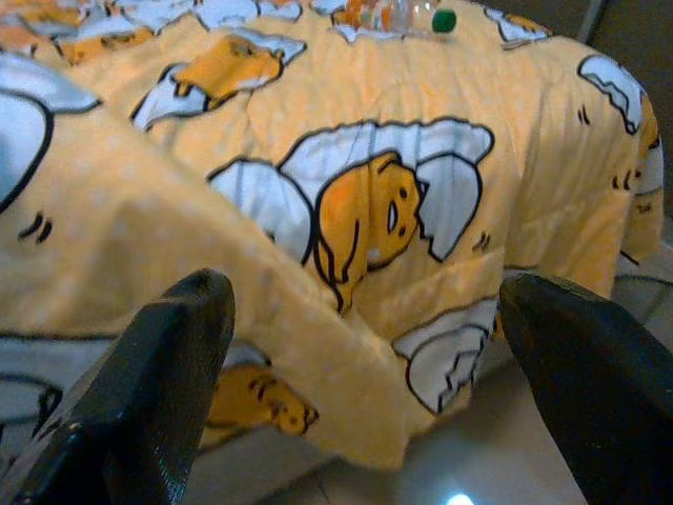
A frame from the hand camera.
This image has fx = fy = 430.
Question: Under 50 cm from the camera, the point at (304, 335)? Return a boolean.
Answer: True

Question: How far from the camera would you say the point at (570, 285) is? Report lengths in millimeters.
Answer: ~87 mm.

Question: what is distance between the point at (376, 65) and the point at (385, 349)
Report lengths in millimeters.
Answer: ~338 mm.

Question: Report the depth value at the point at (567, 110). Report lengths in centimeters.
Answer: ~51.7 cm.

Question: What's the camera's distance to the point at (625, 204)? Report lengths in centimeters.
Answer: ~58.9 cm.

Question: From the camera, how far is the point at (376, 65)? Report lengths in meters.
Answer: ~0.522 m.

